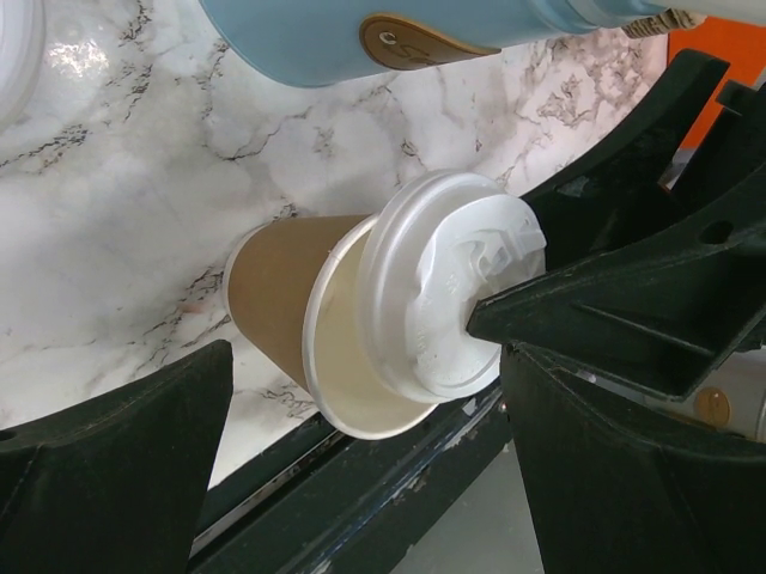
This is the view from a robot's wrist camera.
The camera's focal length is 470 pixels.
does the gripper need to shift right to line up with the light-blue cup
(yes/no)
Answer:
no
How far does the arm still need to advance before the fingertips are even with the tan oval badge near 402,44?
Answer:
0.081 metres
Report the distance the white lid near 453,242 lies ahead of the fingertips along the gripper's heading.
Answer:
0.030 metres
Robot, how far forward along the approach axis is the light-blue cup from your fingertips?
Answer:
0.106 metres
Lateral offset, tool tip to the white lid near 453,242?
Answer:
right by 0.028 metres
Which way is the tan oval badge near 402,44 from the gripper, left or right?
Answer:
right
